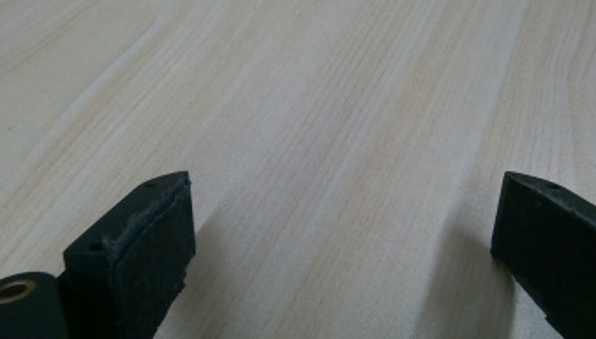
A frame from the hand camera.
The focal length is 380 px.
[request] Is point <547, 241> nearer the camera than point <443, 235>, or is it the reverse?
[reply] Point <547, 241>
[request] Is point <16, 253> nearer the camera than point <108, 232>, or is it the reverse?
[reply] Point <108, 232>
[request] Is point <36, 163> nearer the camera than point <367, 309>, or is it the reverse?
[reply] Point <367, 309>
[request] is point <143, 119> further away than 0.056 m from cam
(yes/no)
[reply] Yes
